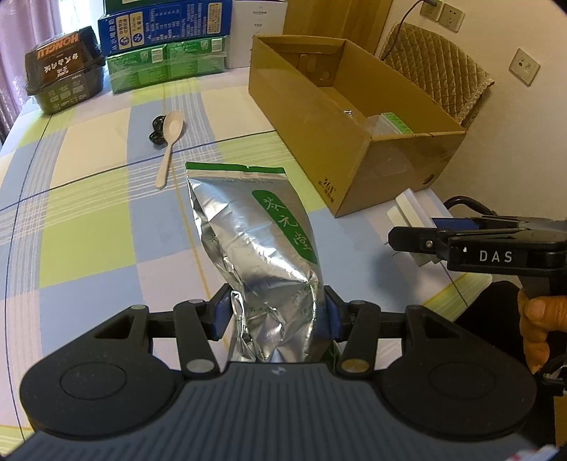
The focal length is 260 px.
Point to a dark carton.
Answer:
(64, 75)

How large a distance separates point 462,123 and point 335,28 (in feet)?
1.744

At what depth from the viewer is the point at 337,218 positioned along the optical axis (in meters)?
0.338

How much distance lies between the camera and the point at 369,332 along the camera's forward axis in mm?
77

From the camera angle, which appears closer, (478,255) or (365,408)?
(365,408)

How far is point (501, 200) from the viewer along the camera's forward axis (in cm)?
63.6

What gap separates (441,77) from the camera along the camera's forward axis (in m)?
0.617

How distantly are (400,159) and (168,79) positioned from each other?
50.1 cm

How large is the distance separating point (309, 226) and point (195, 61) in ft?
1.698

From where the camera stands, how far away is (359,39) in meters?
0.791

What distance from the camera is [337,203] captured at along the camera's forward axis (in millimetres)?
321

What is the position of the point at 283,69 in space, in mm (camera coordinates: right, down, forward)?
(6, -223, 328)

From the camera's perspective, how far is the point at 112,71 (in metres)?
0.394

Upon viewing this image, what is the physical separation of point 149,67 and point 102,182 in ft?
0.962

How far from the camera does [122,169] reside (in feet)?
1.108

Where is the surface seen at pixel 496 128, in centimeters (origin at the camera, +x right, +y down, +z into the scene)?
(67.1, -30.2, 56.6)

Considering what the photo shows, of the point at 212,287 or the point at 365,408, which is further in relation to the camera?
the point at 212,287

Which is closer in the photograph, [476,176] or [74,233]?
[74,233]

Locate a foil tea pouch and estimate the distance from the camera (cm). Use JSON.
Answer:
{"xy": [255, 241], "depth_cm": 13.2}
